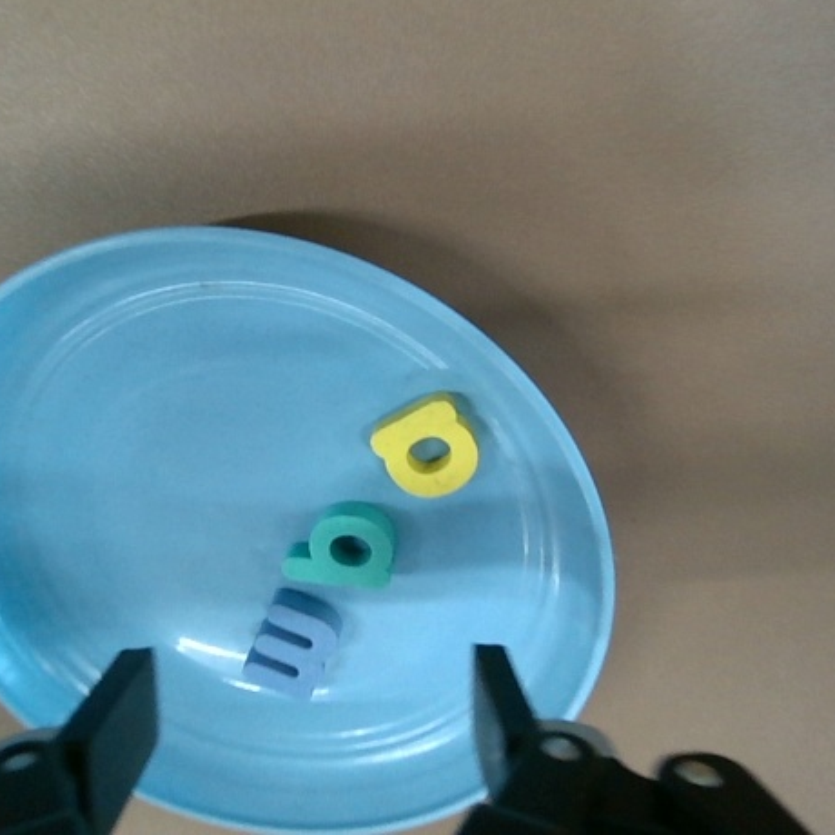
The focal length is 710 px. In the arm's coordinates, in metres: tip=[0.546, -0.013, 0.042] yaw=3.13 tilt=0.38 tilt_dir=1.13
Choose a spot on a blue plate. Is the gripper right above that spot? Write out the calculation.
Blue plate: at (146, 416)
Going straight down, the gripper lands at: (345, 569)
Error right in the picture ≈ -0.057 m
Error up in the picture ≈ 0.041 m
Picture right, in the arm's axes = (cos(yaw), sin(yaw)) = (cos(3.13), sin(3.13)) = (-1.000, 0.012)
Picture up, in the arm's axes = (-sin(yaw), cos(yaw)) = (-0.012, -1.000)
Move = error right * picture right + error up * picture up = -0.057 * (-1.000, 0.012) + 0.041 * (-0.012, -1.000) = (0.057, -0.042) m
Target = tip + move = (0.546, -0.013) + (0.057, -0.042) = (0.603, -0.055) m
Distance to move = sqrt(0.057^2 + (-0.042)^2) = 0.071 m
Lined up (within 0.02 m)? 0.071 >= 0.02, so no
